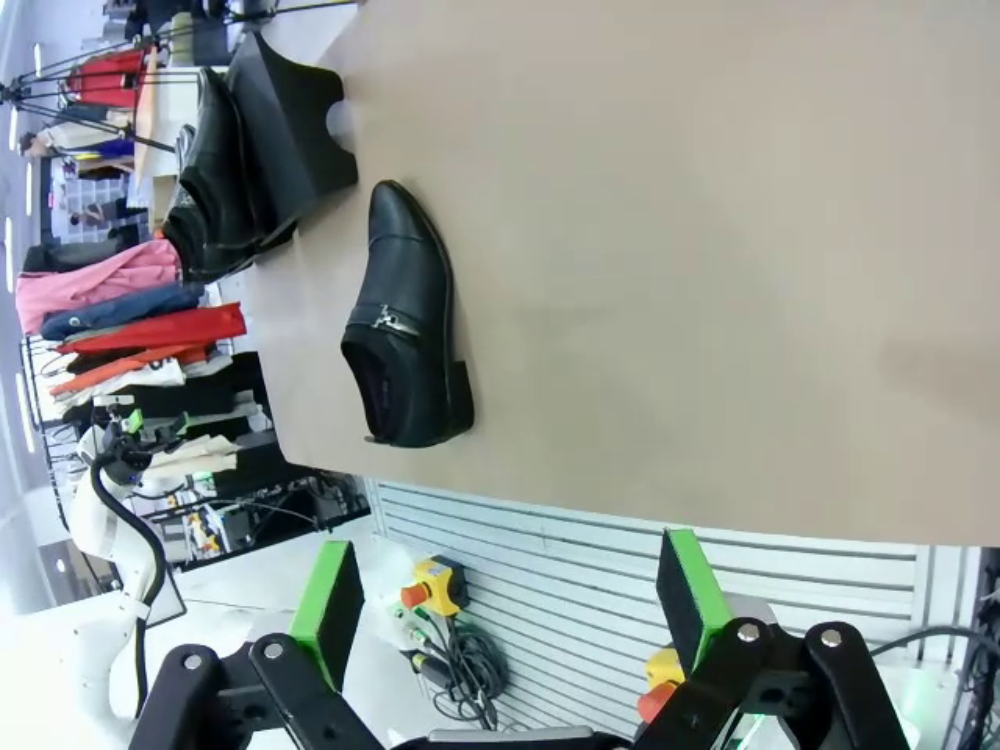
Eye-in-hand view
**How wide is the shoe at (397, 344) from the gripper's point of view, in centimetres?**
~10.1 cm

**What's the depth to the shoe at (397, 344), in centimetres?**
~51.2 cm

